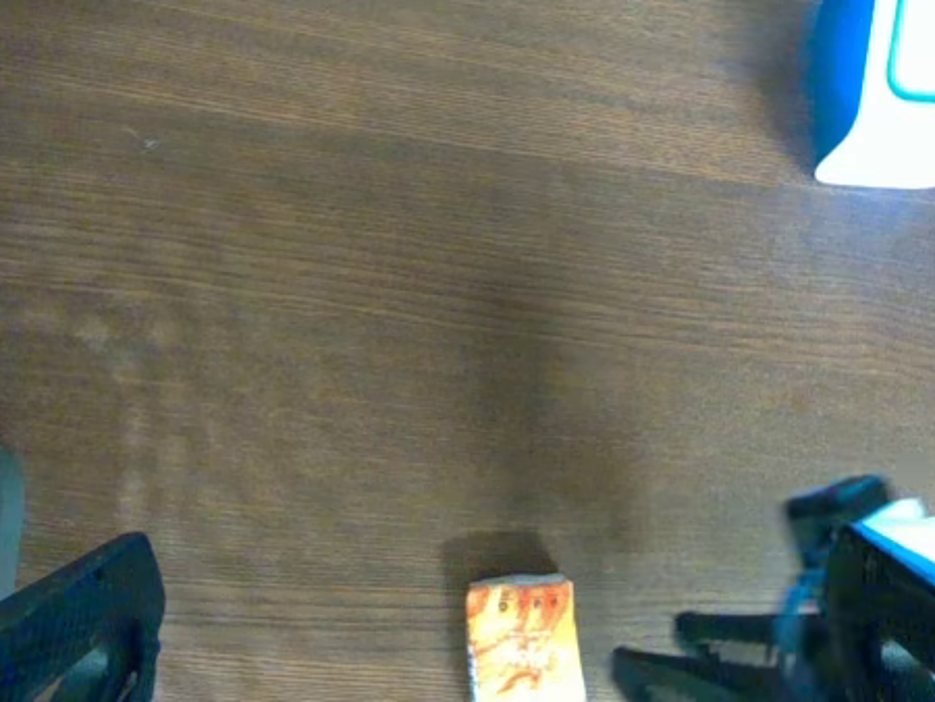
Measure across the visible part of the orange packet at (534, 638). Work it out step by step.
Real span: about 5.3 cm
Edge pixels: (468, 642), (575, 637)
Span in pixels = sqrt((575 - 468)^2 + (642 - 637)^2) = 107 px
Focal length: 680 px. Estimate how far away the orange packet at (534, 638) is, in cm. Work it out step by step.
Depth = focal length * real span / span in pixels = 680 * 5.3 / 107 = 33.7 cm
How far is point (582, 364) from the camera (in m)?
0.38
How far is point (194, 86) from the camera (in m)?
0.38
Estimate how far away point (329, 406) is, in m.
0.36
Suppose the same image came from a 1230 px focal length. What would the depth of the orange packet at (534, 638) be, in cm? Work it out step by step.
Depth = focal length * real span / span in pixels = 1230 * 5.3 / 107 = 60.9 cm
